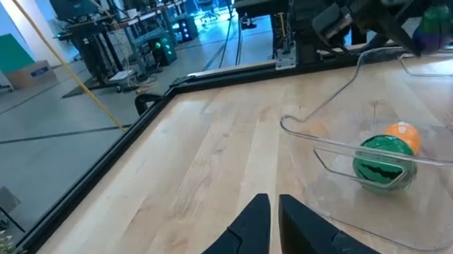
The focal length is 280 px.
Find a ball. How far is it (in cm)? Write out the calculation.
Position in the image: (401, 130)
Endpoints: (391, 125), (420, 144)
Size in pixels = √((420 − 391)² + (144 − 125)²) = 35 px
Real size ≈ 4.2 cm
Depth = focal length × real size ÷ size in pixels = 280 × 4.2 ÷ 35 = 33.6 cm
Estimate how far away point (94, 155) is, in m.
2.411
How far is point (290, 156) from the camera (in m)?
0.419
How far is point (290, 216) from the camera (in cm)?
8.5
